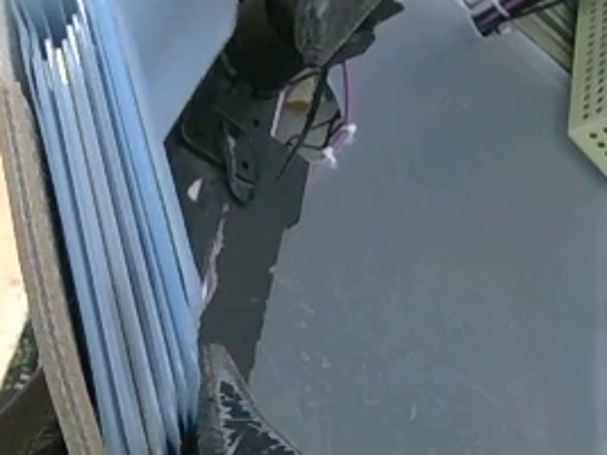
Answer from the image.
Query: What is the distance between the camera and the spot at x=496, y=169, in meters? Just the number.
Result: 0.853
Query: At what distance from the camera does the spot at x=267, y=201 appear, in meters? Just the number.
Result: 0.631
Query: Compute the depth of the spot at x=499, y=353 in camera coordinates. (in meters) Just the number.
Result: 0.755
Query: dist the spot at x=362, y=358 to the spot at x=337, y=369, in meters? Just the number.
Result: 0.028
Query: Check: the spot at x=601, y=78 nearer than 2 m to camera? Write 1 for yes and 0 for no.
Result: 1
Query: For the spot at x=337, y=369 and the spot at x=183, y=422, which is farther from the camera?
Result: spot at x=337, y=369
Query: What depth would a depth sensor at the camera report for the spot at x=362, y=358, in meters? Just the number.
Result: 0.643
